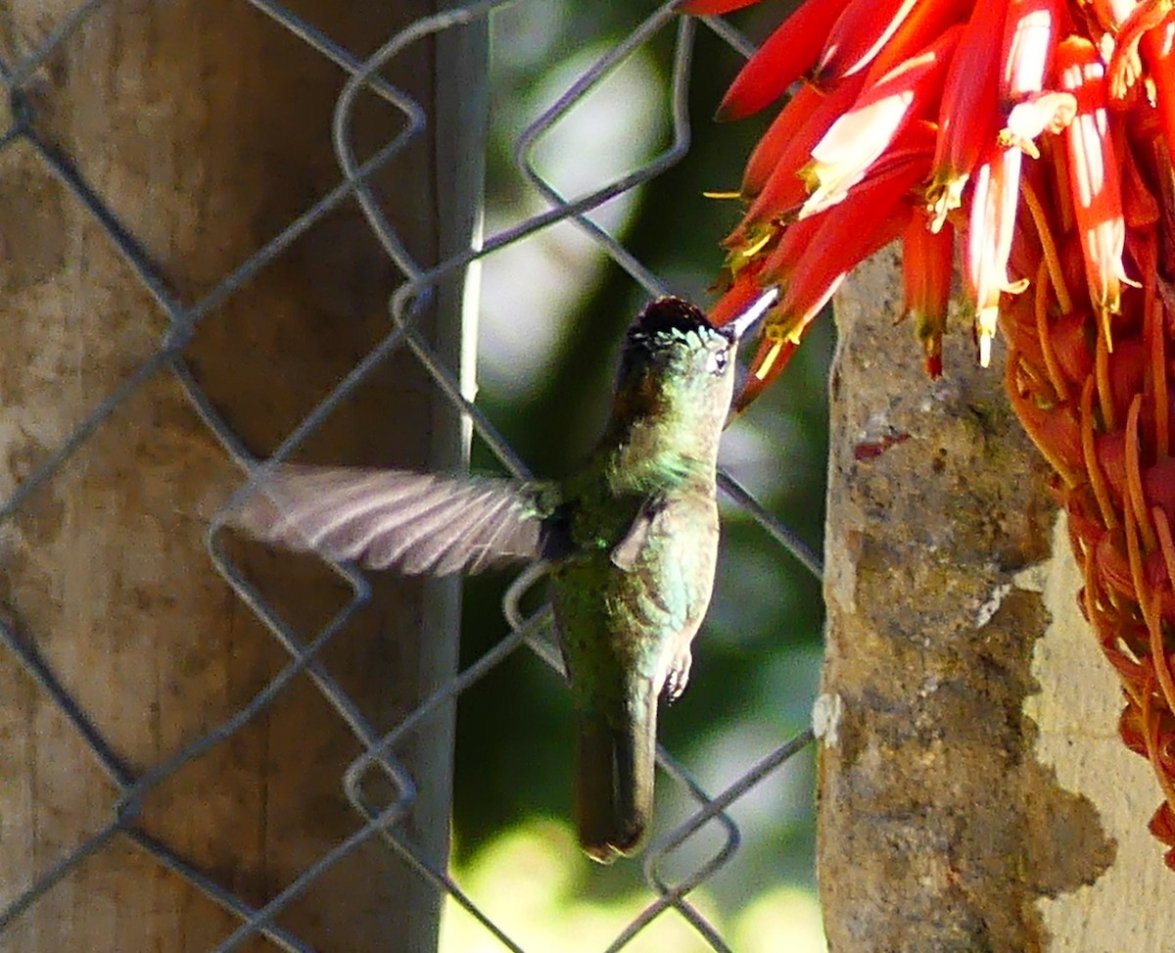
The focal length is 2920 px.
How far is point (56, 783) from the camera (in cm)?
55.7
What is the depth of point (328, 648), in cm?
52.8
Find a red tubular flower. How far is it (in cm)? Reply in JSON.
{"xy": [1095, 177], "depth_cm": 36.7}
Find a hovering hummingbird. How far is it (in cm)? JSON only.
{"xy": [584, 543], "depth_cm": 55.8}
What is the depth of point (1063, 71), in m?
0.37
